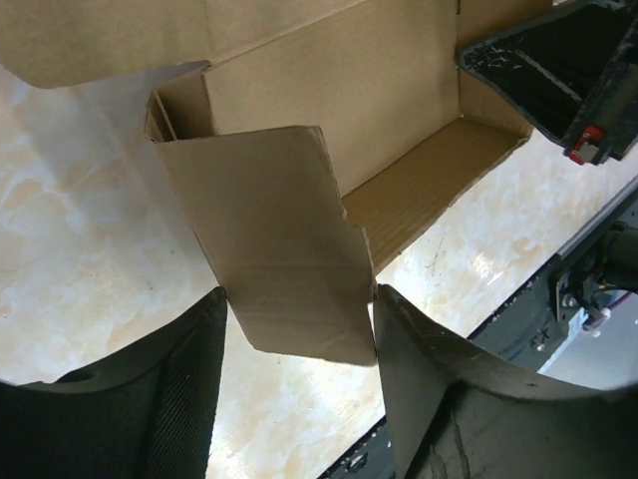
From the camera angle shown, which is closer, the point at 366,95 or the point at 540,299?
the point at 366,95

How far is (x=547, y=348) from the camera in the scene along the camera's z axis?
44.8 centimetres

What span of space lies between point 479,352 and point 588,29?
0.574 feet

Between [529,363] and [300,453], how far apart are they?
26.9 cm

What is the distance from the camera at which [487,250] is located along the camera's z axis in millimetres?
344

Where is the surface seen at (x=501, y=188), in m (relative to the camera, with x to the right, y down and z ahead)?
(0.139, -0.039, 0.331)

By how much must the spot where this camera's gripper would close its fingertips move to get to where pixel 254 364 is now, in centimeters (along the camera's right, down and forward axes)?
(-3.0, 4.9, 8.5)

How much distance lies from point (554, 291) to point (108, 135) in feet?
1.349

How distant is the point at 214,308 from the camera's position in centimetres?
12.2

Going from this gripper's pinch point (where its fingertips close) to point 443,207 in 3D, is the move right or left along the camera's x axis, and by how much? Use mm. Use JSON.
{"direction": "right", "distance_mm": 70}

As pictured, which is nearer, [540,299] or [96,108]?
[96,108]

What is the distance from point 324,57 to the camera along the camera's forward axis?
201mm

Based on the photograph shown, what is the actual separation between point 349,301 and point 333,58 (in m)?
0.126

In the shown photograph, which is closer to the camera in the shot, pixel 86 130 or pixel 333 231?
pixel 333 231

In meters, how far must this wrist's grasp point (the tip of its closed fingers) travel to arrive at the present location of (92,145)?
0.098

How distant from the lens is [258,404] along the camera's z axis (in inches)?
9.61

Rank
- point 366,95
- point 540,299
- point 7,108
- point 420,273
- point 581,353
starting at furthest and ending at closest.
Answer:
point 581,353 > point 540,299 > point 420,273 > point 366,95 > point 7,108

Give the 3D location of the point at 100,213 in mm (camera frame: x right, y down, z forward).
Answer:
(-87, -10, 167)

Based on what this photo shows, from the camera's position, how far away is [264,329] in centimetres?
15.7

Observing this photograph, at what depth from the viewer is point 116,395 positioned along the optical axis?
6.0 cm

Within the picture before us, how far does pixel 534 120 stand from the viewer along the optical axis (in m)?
0.223

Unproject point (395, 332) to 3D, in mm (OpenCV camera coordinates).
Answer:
(20, 25, 116)

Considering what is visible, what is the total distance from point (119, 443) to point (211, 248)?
0.085 metres

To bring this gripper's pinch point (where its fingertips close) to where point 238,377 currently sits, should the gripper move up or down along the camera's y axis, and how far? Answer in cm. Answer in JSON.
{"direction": "down", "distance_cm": 5.5}

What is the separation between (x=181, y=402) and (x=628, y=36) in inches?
8.09

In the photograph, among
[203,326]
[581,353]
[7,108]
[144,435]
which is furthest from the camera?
[581,353]

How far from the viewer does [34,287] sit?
0.160m
